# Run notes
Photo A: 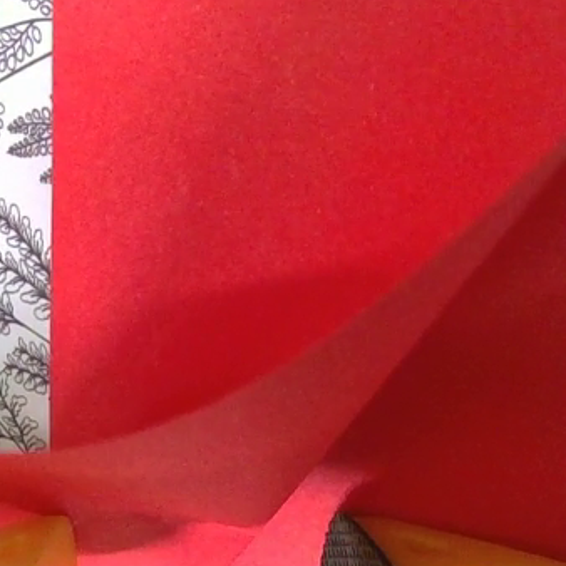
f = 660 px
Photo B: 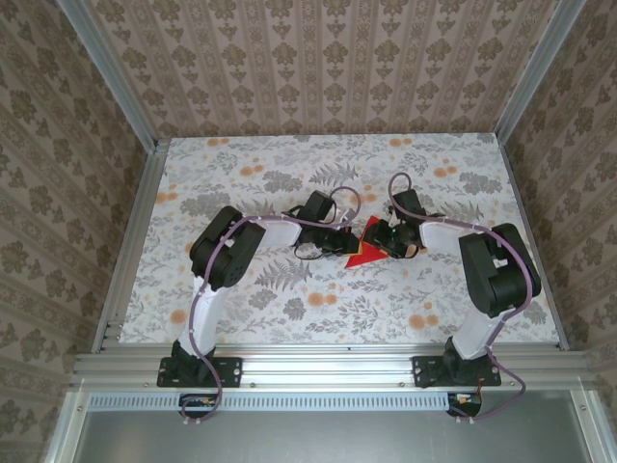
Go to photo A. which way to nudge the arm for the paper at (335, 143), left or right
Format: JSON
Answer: {"estimate": "right"}
